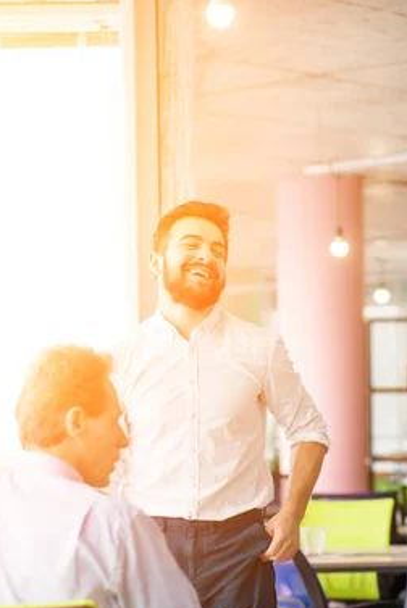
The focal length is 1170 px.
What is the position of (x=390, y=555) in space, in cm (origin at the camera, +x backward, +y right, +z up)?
(-560, 90, -121)

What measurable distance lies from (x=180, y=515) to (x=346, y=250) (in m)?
7.28

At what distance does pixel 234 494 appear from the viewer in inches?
134

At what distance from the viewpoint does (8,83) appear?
499 centimetres

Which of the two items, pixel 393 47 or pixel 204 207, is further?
pixel 393 47

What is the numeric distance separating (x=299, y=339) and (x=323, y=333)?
27 centimetres

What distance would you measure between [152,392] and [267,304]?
18.1 metres

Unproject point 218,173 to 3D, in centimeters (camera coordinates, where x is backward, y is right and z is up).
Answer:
(-1115, 15, 125)

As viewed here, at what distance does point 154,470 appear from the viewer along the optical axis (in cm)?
342

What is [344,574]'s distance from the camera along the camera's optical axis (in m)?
6.80

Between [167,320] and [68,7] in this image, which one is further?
[68,7]

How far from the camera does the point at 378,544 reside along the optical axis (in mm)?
6612

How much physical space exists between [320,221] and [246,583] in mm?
8098

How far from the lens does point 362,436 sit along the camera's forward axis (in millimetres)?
11142

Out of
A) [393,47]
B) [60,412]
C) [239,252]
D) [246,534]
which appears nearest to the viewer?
[60,412]

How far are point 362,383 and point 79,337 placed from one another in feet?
22.0

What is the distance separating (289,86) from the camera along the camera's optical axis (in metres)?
8.42

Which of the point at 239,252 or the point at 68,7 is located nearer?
the point at 68,7

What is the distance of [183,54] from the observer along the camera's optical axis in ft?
15.6

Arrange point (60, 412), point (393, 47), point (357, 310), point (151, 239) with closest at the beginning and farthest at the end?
point (60, 412)
point (151, 239)
point (393, 47)
point (357, 310)

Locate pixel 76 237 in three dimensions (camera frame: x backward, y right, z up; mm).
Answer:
(-4909, -530, 277)

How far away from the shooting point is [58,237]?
492 centimetres

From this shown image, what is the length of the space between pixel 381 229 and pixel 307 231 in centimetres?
346
